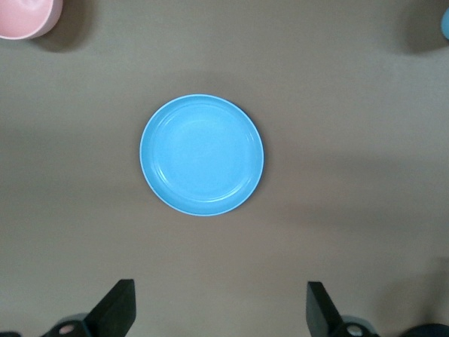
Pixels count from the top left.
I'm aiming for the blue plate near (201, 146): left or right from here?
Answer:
left
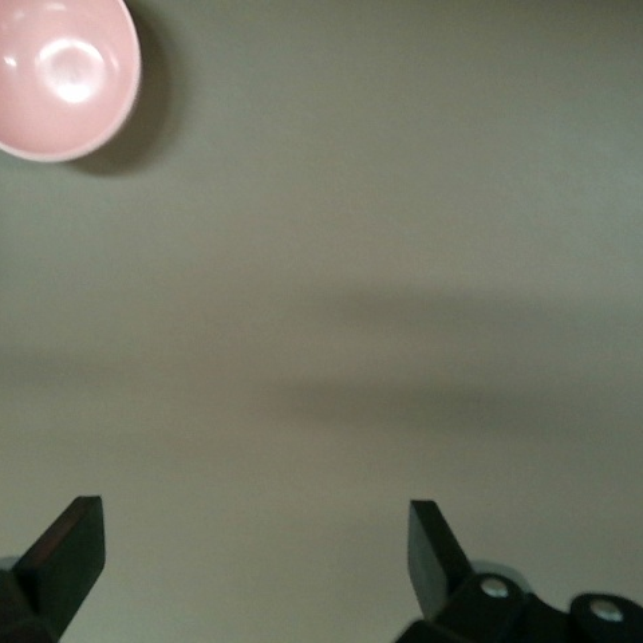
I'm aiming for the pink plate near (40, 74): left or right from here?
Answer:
left
